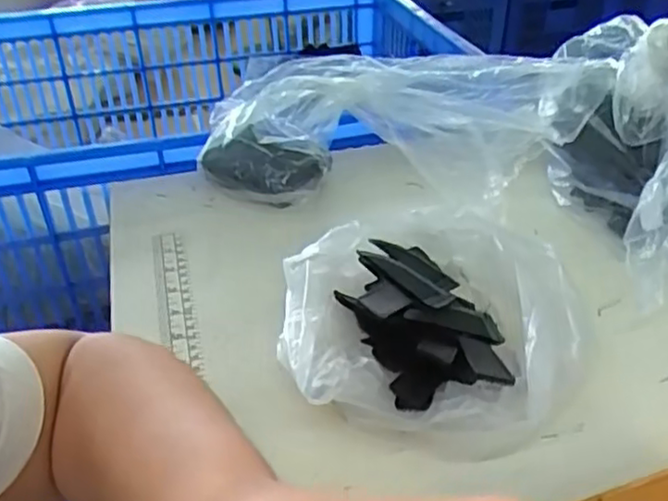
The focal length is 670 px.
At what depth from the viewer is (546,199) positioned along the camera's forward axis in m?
0.59

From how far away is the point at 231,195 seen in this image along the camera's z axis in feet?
1.90

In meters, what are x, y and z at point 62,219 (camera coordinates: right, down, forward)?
(-0.260, -0.030, 0.641)

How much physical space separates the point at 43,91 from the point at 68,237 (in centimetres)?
42.6

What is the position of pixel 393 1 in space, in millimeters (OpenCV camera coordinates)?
(88, -368, 990)

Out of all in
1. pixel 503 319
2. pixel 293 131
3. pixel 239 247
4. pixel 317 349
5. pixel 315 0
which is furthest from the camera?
pixel 315 0

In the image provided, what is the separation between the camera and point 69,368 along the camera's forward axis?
0.998ft

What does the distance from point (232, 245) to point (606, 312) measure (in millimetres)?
282

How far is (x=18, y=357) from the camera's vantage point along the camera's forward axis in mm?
292

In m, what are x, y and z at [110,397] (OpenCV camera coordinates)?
(-0.091, 0.060, 0.273)

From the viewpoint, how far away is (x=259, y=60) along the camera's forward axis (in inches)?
39.70

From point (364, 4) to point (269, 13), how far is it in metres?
0.15

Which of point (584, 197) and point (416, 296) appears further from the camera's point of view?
point (584, 197)

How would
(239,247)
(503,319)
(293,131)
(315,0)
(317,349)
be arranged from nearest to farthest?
(317,349), (503,319), (239,247), (293,131), (315,0)

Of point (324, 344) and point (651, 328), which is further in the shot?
point (651, 328)

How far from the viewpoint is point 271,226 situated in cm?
55.0

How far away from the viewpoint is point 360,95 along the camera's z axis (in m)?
0.58

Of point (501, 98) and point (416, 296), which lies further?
point (501, 98)

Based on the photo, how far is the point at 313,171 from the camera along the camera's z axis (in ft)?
1.81

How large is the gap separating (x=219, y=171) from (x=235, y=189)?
20 mm

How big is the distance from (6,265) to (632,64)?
581mm

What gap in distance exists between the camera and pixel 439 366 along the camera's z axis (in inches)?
14.76

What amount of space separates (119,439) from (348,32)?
942 mm
